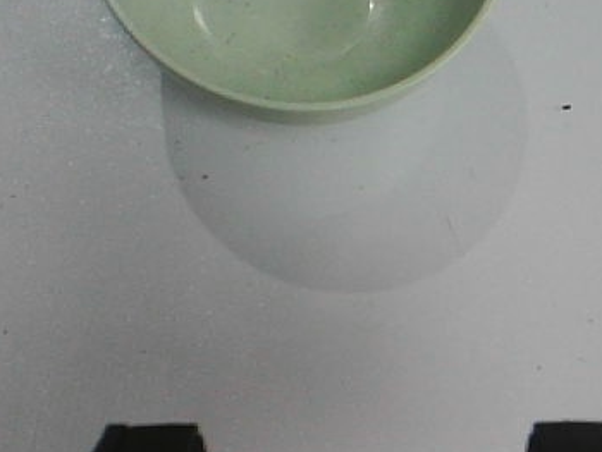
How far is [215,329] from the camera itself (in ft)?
0.98

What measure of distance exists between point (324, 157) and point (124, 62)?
0.08m

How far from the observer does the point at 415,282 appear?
304mm

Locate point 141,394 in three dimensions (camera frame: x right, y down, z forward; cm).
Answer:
(-5.4, 5.8, 29.1)

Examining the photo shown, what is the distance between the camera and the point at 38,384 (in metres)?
0.29

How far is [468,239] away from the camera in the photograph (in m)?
0.31

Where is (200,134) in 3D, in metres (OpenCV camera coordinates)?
(-0.037, -0.034, 0.317)

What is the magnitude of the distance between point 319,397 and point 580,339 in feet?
0.32

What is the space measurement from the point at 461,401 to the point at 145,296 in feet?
0.38

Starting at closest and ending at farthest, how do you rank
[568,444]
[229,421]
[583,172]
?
1. [568,444]
2. [229,421]
3. [583,172]

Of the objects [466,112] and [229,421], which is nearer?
[229,421]

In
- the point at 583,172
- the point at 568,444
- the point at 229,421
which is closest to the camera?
the point at 568,444

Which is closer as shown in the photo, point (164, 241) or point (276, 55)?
point (164, 241)

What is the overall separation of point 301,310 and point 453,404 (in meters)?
0.06

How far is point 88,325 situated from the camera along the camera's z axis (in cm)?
29.7

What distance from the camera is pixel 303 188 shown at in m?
0.31

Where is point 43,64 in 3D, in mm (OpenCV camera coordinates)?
(-94, -59, 322)

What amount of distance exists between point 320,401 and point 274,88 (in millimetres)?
118

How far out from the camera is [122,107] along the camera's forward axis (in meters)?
0.32

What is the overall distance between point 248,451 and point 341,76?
0.14 m

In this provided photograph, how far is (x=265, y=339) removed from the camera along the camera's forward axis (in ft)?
0.97

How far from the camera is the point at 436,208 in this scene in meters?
0.31
